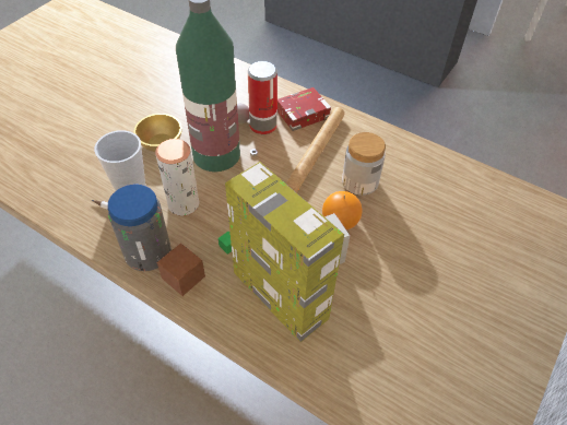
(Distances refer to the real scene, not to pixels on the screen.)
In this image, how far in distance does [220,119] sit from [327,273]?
349 mm

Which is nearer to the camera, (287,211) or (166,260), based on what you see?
(287,211)

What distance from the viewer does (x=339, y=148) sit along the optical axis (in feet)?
3.335

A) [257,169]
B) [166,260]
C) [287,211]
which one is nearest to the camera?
[287,211]

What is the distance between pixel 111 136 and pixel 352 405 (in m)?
0.559

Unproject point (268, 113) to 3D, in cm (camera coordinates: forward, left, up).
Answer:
(99.0, 2.8, 18.2)

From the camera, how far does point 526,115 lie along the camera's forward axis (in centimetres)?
201.9

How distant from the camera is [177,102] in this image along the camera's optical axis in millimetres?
1091

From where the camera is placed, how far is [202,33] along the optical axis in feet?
2.542

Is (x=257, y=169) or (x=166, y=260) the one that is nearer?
(x=257, y=169)

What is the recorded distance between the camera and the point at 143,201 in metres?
0.759

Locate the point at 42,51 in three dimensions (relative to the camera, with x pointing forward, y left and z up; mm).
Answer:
(1188, 534, 355)

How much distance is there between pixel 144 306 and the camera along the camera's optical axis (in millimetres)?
1493

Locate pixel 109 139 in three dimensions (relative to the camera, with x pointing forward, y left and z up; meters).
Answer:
(0.883, 0.285, 0.120)

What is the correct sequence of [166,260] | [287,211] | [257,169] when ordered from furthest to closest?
[166,260] > [257,169] > [287,211]

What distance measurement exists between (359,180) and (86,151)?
506 millimetres

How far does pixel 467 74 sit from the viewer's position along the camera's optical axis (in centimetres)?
216.5

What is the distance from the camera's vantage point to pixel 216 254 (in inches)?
33.93

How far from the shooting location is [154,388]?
135.0cm

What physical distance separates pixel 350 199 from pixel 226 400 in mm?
723

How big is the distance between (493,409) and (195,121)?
2.014 ft

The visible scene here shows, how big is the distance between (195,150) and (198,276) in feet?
0.815
